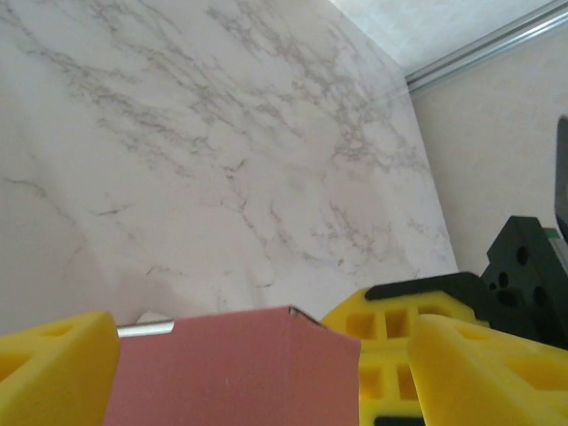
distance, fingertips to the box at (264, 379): 1 cm
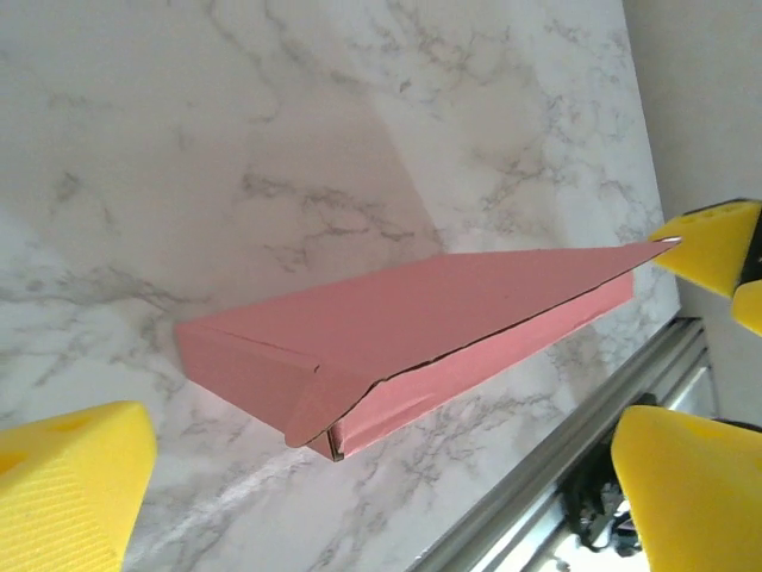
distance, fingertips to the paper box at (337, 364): 3 cm
